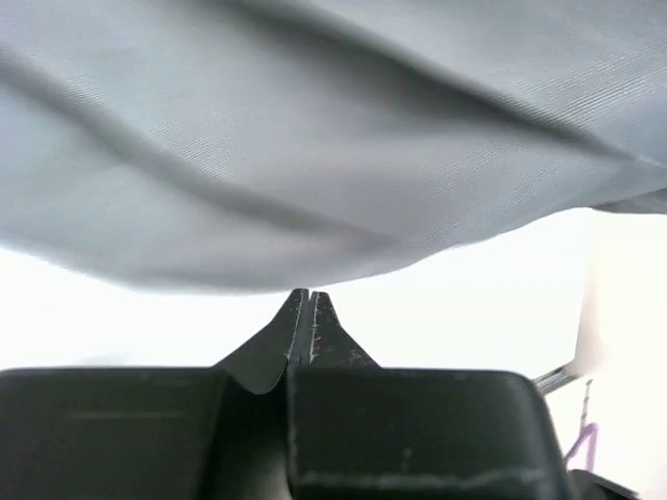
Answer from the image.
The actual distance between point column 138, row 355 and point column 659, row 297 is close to 66.9 cm.
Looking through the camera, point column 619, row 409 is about 61.4 cm away.
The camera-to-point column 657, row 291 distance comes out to 57.1 cm.
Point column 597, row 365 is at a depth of 63.5 cm.
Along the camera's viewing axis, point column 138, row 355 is 22.5 cm out.
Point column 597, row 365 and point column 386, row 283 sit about 50.2 cm from each other.
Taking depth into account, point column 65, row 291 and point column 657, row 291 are 70.3 cm apart.
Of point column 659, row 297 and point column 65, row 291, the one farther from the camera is point column 659, row 297.
